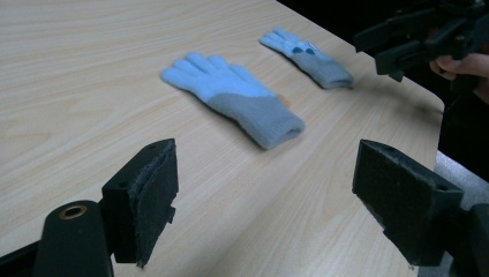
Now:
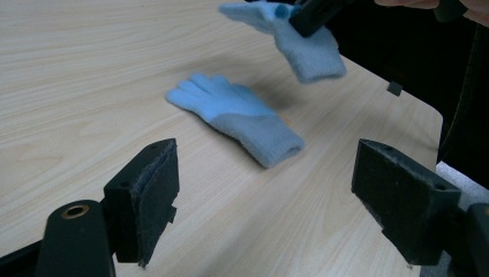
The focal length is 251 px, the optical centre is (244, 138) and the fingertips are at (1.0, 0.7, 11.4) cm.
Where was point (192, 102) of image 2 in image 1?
[188, 81]
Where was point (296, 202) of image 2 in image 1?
[296, 184]
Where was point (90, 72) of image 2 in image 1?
[81, 48]
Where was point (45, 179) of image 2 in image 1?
[32, 156]
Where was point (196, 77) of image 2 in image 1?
[193, 57]
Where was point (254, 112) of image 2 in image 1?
[253, 93]
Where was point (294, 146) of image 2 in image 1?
[294, 127]
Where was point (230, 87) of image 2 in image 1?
[228, 67]
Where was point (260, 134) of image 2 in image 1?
[259, 115]
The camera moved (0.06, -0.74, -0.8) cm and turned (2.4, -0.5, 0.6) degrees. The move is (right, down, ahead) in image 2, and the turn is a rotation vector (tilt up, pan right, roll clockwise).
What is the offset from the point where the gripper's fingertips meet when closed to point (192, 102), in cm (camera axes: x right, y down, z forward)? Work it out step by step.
Same point in image 1: (188, 81)
Lens distortion: small
With the camera's turn undone = (188, 81) rotated by (-2.4, 0.5, -0.6) degrees = (190, 93)
Parallax in y = 93 - 102 = -9 px, too small to triangulate
Estimated depth: about 23.4 cm
Right of the camera = (x - centre x) * depth / focal length = (192 - 244) * 23.4 / 251 = -4.8 cm
Down from the camera = (y - centre y) * depth / focal length = (102 - 138) * 23.4 / 251 = -3.4 cm
Offset = (right, down, depth) - fingertips = (-4.8, -3.4, 23.4) - (1.0, 0.7, 11.4) = (-5.8, -4.1, 12.0) cm
Would closing now pinch that exact spot? no
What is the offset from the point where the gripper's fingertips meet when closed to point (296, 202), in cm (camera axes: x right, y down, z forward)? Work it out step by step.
Same point in image 1: (296, 184)
Lens distortion: small
With the camera's turn undone = (296, 184) rotated by (-2.4, 0.5, -0.6) degrees = (299, 194)
Parallax in y = 194 - 202 = -8 px, too small to triangulate
Estimated depth: about 19.7 cm
Right of the camera = (x - centre x) * depth / focal length = (296 - 244) * 19.7 / 251 = 4.1 cm
Down from the camera = (y - centre y) * depth / focal length = (202 - 138) * 19.7 / 251 = 5.0 cm
Offset = (right, down, depth) - fingertips = (4.1, 5.0, 19.7) - (1.0, 0.7, 11.4) = (3.1, 4.3, 8.3) cm
Would closing now pinch that exact spot? no
